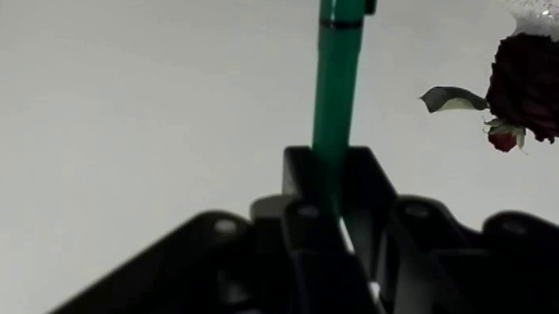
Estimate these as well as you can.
[request] Estimate, in the real 3D scene, the distance from the point at 486,176 to the point at 161,85. (in metres)
[reply] ~0.362 metres
[request] Give me the depth of the point at 408,261. (in metres)
[reply] The depth is 0.119 metres.
[request] How far is the point at 486,176 from where the picture was taken (metres)?
[reply] About 0.640 metres.
[request] Find the distance between the point at 114,239 and the camera. (in metres)
[reply] About 0.478 metres.
